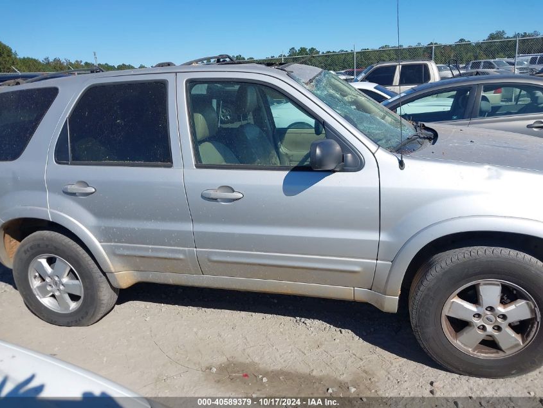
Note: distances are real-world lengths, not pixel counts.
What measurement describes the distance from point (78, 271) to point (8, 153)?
3.45 feet

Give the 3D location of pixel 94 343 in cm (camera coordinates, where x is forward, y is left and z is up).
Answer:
(360, 133, -105)

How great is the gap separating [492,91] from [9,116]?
5.37 m

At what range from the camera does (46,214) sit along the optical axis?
3.51m

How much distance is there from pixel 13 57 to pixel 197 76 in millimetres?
32247

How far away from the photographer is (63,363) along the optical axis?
2128 mm

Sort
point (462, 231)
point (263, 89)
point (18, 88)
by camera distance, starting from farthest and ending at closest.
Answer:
1. point (18, 88)
2. point (263, 89)
3. point (462, 231)

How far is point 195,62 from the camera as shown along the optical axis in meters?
3.83

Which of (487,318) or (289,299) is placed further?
(289,299)

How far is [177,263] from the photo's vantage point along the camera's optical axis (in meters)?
3.41

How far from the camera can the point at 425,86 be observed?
641 cm

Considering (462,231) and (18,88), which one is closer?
(462,231)

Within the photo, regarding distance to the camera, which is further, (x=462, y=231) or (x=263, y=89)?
(x=263, y=89)

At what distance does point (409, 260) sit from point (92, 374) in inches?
71.7

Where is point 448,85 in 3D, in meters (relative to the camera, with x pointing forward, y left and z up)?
(6.16, -2.27, 1.52)

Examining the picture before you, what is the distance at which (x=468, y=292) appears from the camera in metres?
2.89

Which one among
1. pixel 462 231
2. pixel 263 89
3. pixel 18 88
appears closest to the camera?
pixel 462 231

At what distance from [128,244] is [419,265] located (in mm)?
2008

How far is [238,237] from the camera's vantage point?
10.4 feet

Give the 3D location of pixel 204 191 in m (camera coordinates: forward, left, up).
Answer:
(3.13, 0.44, 0.08)

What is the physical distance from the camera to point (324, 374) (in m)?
3.11

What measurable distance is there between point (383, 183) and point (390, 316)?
4.50 feet

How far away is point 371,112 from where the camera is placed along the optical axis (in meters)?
3.56
